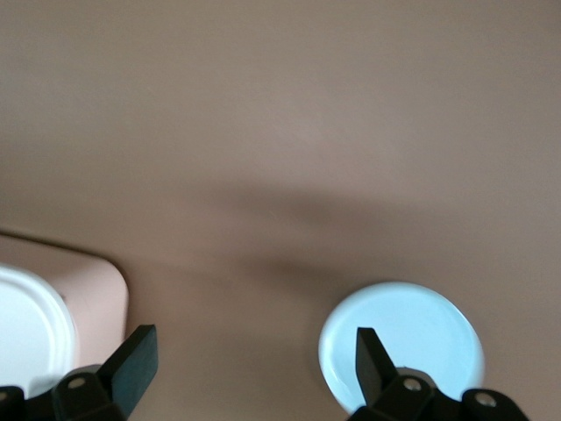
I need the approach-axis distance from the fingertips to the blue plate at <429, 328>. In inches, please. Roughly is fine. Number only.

9

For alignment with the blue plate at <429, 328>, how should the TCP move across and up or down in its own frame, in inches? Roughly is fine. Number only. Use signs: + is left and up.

(-7, -4)

